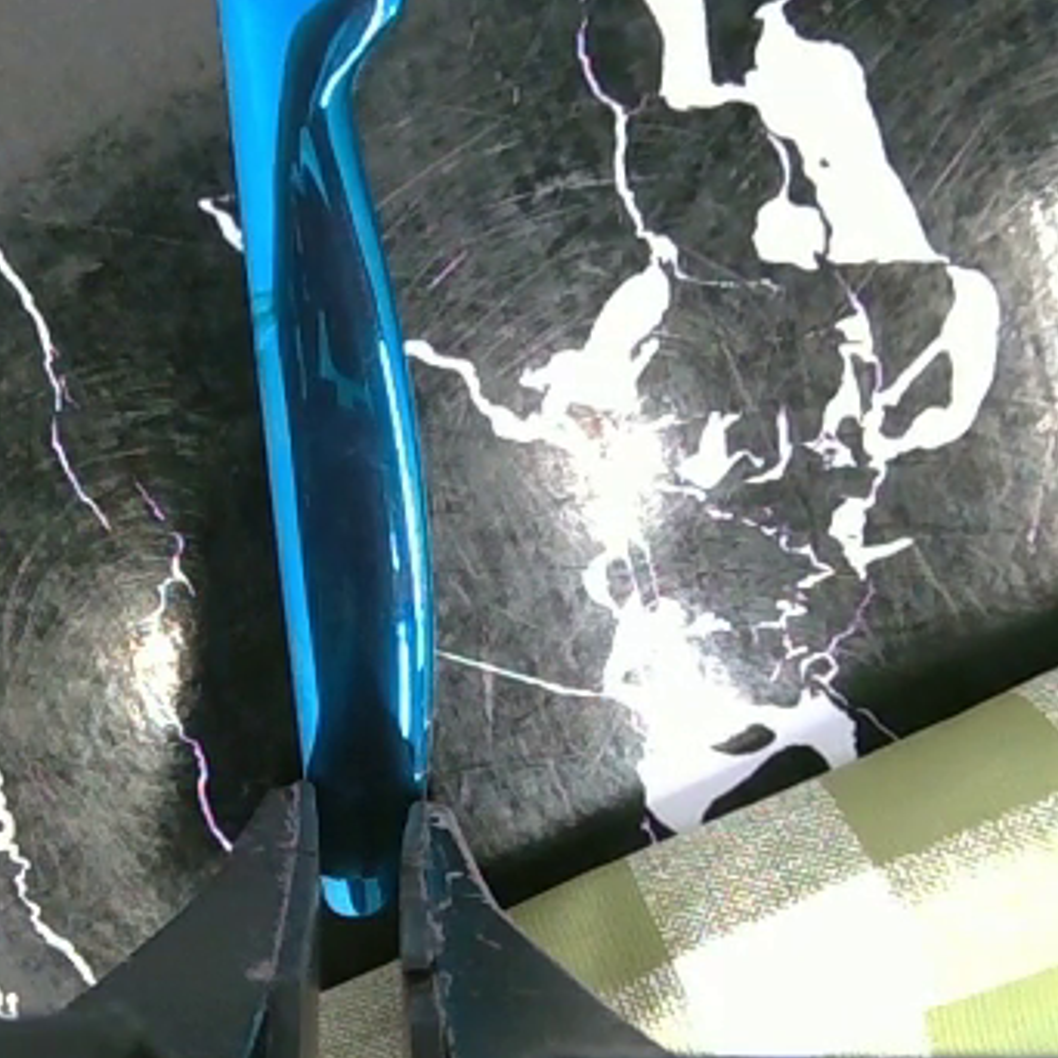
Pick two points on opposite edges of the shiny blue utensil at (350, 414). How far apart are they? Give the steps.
Actual size: about 1.6 cm
Endpoints: (263, 418), (415, 412)
Apparent size = sqrt((415 - 263)^2 + (418 - 412)^2) = 152 px
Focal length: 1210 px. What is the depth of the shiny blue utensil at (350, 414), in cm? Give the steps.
Distance = focal length * actual size / apparent size = 1210 * 1.6 / 152 = 12.7 cm
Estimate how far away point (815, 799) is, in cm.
14.2
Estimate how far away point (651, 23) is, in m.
0.126
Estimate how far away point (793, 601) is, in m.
0.146
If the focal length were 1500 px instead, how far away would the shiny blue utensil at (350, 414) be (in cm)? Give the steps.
Distance = focal length * actual size / apparent size = 1500 * 1.6 / 152 = 15.8 cm
